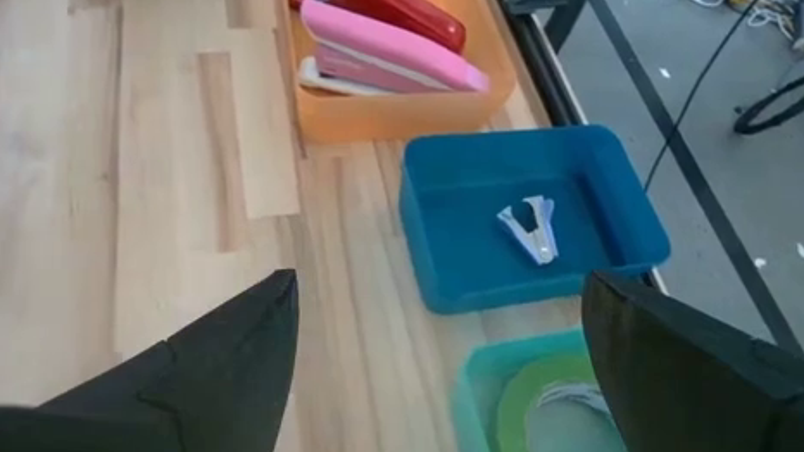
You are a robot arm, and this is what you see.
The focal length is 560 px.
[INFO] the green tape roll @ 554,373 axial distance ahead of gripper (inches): 9
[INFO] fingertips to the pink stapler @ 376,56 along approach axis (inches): 15
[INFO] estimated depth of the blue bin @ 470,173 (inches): 19
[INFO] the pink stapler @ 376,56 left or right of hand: left
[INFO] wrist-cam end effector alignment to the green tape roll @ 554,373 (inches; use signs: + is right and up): [+4, -8]
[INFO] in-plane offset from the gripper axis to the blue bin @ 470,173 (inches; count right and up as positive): [+2, -4]
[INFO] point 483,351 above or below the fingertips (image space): below
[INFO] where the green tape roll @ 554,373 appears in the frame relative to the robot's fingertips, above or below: below
